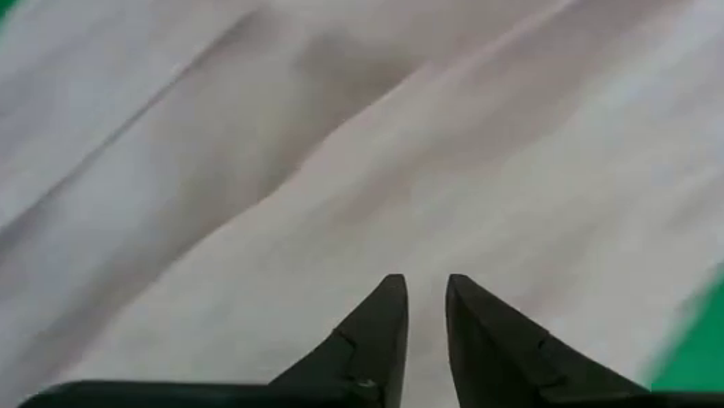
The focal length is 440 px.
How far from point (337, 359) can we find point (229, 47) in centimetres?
16.5

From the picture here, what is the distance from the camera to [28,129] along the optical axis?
0.176m

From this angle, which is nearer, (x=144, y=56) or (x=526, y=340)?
(x=526, y=340)

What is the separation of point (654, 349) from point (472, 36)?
189 millimetres

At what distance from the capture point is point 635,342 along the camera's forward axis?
0.226 m

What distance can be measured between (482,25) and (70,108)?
0.602 feet

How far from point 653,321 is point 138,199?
0.848 ft

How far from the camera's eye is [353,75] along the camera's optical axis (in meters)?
0.202

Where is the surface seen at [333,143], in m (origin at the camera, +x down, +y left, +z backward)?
(-0.027, 0.013, -0.199)

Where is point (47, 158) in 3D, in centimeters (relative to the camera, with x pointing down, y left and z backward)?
(-1.8, 12.5, -17.8)

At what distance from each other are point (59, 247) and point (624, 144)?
264 millimetres

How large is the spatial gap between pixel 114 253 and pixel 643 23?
27.4cm

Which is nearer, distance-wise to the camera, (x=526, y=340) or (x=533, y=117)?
(x=526, y=340)

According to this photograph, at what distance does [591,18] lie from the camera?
0.727 feet

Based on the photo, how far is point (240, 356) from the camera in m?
0.188

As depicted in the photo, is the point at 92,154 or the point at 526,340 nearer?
the point at 526,340

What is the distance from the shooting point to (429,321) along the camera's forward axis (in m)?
0.204

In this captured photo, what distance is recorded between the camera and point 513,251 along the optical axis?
21.3cm

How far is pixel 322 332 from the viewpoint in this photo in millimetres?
195

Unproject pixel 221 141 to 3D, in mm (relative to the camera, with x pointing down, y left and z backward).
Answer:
(-26, 60, -191)

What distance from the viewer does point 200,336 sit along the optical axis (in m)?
0.185
